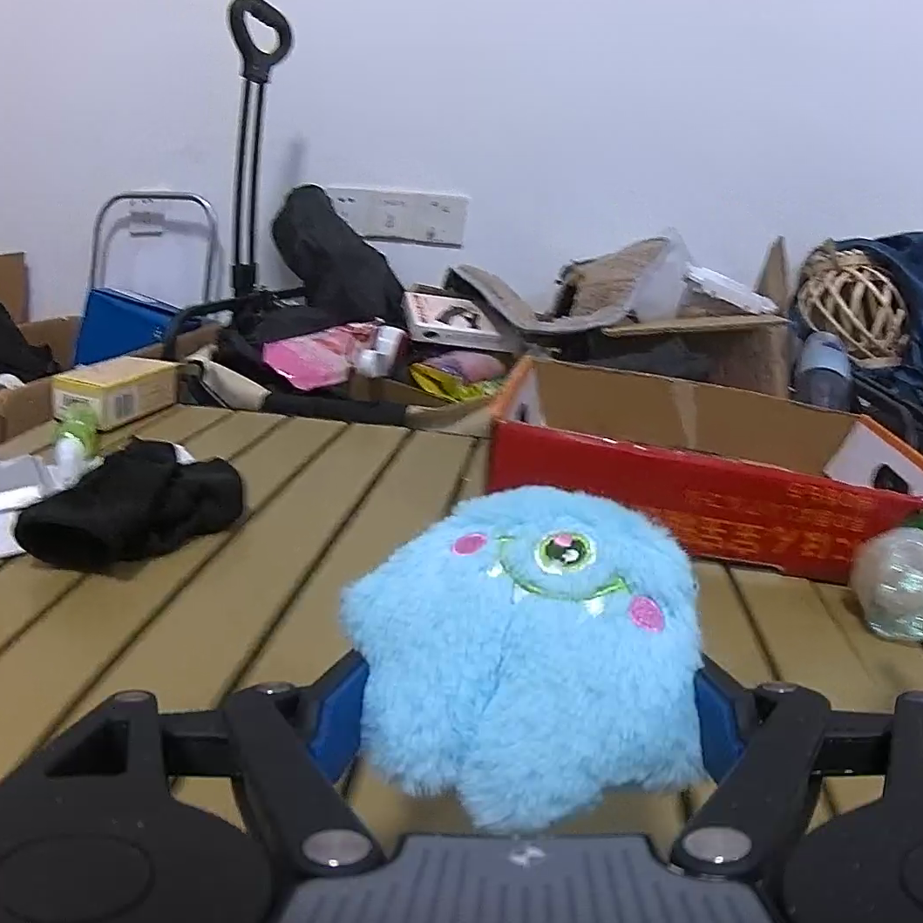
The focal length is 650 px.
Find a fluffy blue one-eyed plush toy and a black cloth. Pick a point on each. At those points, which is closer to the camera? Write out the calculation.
Fluffy blue one-eyed plush toy: pixel (526, 655), depth ≈ 12.6 cm
Black cloth: pixel (134, 507), depth ≈ 30.1 cm
Comparison: 12.6 < 30.1
Answer: fluffy blue one-eyed plush toy
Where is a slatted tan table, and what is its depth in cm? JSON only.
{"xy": [12, 655], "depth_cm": 21.7}
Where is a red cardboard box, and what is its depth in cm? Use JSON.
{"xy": [709, 507], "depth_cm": 37.9}
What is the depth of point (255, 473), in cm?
44.6
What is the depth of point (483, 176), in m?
1.015
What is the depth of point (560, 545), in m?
0.144
